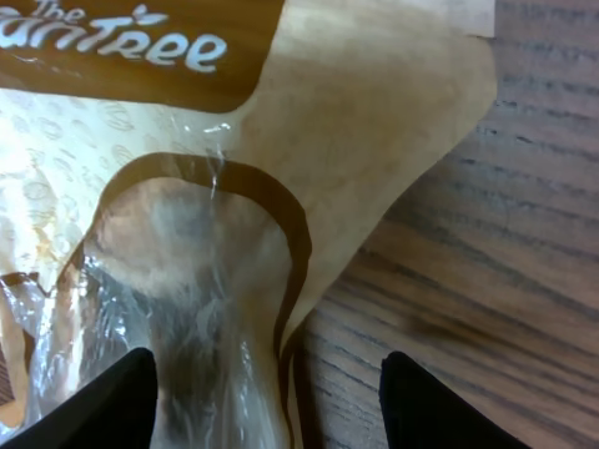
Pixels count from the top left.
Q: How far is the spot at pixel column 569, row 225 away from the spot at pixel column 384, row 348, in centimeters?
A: about 5.6 centimeters
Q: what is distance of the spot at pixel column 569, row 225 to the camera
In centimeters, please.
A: about 10.1 centimeters
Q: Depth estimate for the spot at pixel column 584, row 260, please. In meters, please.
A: about 0.101 meters
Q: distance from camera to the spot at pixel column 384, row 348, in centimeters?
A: about 11.6 centimeters
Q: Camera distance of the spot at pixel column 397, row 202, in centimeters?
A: about 10.8 centimeters
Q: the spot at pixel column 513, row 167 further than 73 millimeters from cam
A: yes
